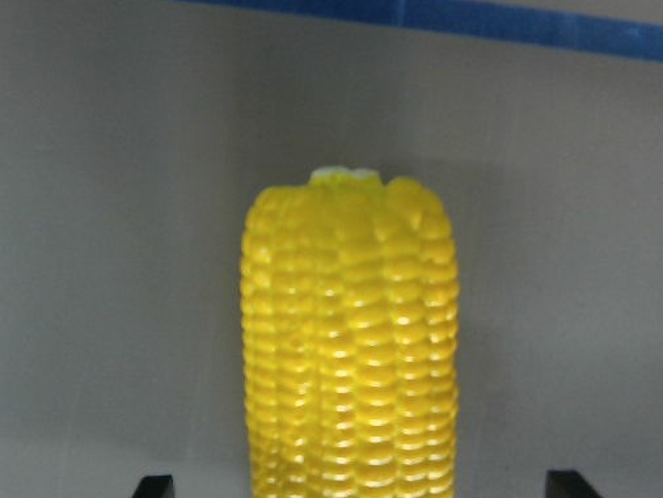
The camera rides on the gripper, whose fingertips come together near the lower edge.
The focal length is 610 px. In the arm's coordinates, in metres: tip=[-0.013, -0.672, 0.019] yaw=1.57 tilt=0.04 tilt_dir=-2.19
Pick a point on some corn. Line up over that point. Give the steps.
Corn: at (349, 286)
Spot straight below the gripper: (354, 487)
Gap right in the picture ~ -0.003 m
Gap up in the picture ~ 0.058 m
Picture right, in the arm's axes = (cos(yaw), sin(yaw)) = (cos(1.57), sin(1.57)) = (0.001, 1.000)
Picture up, in the arm's axes = (-sin(yaw), cos(yaw)) = (-1.000, 0.001)
Move = gap right * picture right + gap up * picture up = -0.003 * (0.001, 1.000) + 0.058 * (-1.000, 0.001) = (-0.058, -0.003) m
Goal = tip + move = (-0.013, -0.672) + (-0.058, -0.003) = (-0.071, -0.675) m
Distance to move = sqrt((-0.058)**2 + (-0.003)**2) = 0.058 m
Already lined up (within 0.02 m)? 0.058 >= 0.02, so no
